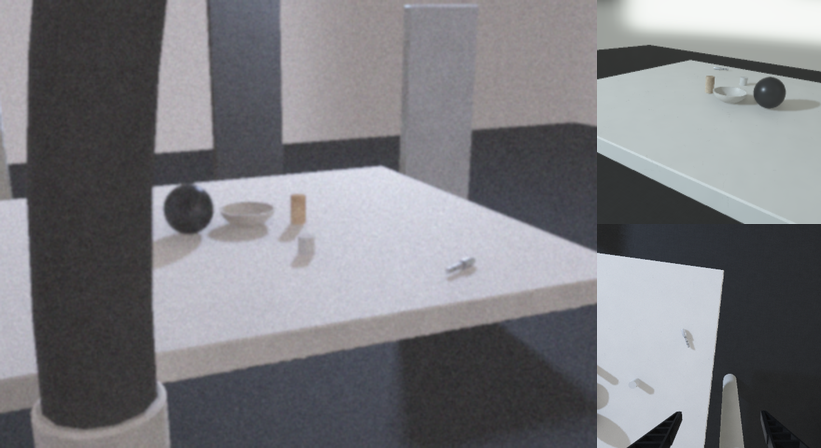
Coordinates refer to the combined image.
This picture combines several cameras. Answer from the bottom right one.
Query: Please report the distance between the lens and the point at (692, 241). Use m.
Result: roughly 1.095 m
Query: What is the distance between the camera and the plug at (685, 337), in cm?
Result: roughly 47.4 cm
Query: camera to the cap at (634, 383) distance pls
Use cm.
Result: roughly 49.6 cm
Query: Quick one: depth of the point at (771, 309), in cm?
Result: roughly 110.8 cm
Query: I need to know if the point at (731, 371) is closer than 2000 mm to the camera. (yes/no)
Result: yes
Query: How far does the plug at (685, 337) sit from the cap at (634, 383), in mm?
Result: roughly 178 mm
